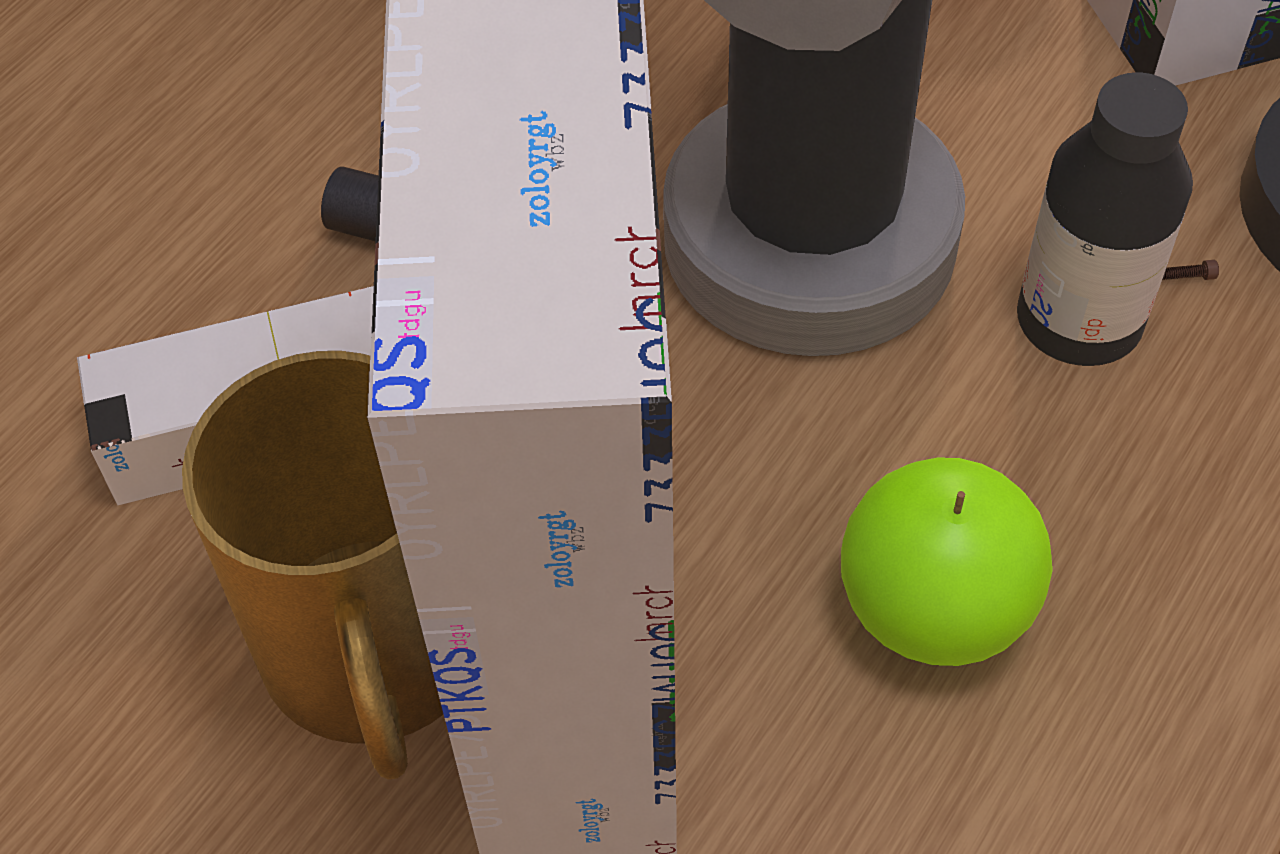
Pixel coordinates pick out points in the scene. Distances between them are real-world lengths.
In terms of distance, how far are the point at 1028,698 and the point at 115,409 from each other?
33.5 cm

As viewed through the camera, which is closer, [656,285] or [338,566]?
[656,285]

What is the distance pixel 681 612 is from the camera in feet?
2.090

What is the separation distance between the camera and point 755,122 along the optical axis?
0.640 metres

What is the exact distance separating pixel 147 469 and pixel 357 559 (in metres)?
0.168

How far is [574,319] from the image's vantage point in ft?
1.094

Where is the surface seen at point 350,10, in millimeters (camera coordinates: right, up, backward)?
(-130, 187, -812)

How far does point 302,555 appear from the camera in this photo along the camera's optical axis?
64.0 cm

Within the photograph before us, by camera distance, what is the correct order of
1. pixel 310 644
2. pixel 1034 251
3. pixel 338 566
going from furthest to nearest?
pixel 1034 251 → pixel 310 644 → pixel 338 566

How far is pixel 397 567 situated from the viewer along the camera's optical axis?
531mm

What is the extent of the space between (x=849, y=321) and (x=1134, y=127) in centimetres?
12.8

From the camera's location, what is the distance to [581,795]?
1.535ft

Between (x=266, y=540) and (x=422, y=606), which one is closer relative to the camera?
(x=422, y=606)

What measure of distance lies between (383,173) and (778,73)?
11.19 inches

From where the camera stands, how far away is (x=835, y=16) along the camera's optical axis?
21.89 inches

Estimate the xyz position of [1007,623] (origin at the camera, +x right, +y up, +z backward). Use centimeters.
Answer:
(11.9, -6.3, -58.5)

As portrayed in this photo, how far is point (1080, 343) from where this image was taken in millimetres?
683
